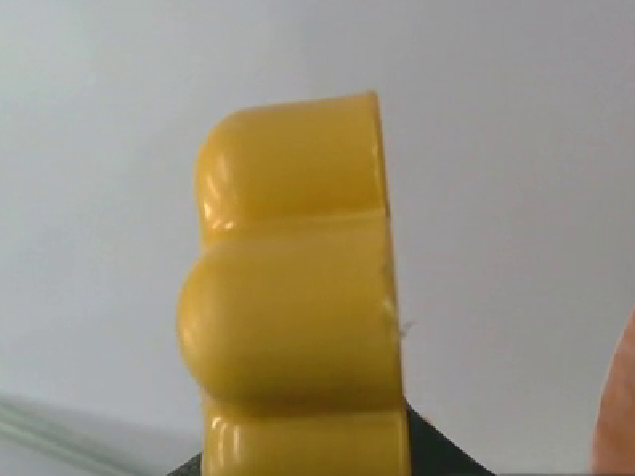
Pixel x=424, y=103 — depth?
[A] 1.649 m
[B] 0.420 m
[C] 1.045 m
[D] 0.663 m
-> [B] 0.420 m
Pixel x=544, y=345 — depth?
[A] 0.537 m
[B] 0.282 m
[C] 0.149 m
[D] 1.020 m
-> [A] 0.537 m
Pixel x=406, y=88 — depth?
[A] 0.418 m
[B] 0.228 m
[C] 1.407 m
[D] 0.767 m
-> [A] 0.418 m
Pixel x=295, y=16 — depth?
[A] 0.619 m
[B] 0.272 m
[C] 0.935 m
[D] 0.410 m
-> [D] 0.410 m
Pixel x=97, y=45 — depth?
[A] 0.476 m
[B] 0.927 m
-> [A] 0.476 m
